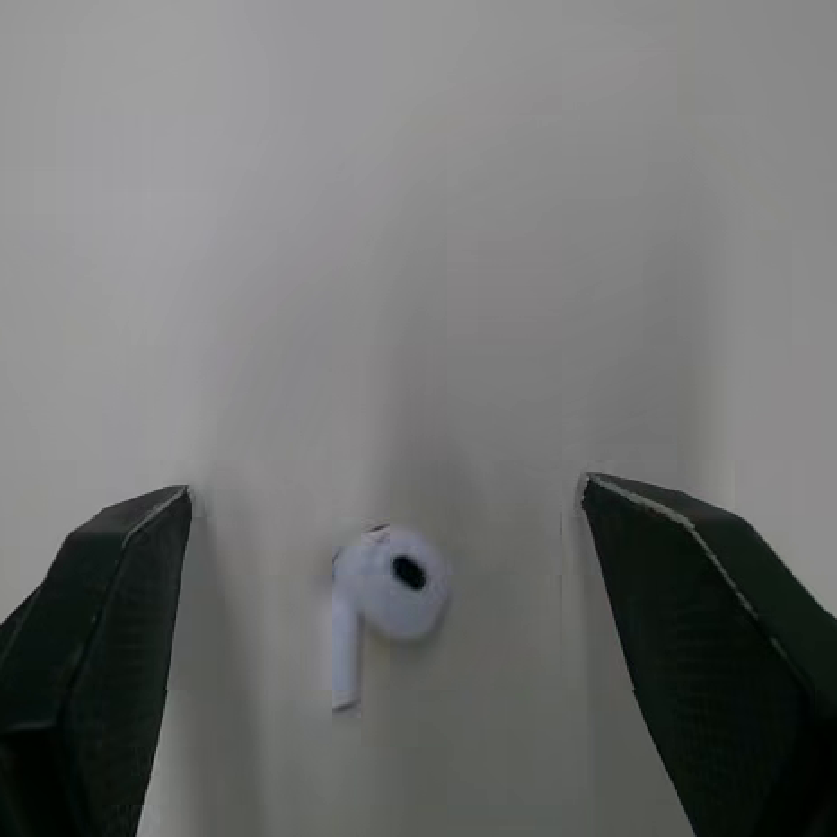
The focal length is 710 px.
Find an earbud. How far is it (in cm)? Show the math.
Pixel: (390, 575)
Edge pixels: (331, 618), (439, 618)
Size in the image = 439 - 331 = 108 px
Actual size ≈ 1.6 cm
Distance = focal length * actual size / size in the image = 710 * 1.6 / 108 = 10.5 cm
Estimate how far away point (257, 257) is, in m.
0.105
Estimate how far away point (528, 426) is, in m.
0.105
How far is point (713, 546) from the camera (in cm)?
7.1
